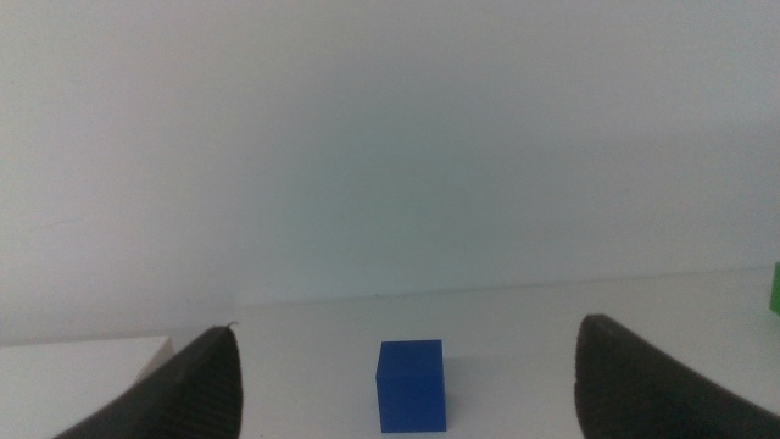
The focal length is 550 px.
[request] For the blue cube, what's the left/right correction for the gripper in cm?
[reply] right by 1.2 centimeters
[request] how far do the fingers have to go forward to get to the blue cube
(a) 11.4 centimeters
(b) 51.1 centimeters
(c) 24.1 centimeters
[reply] c
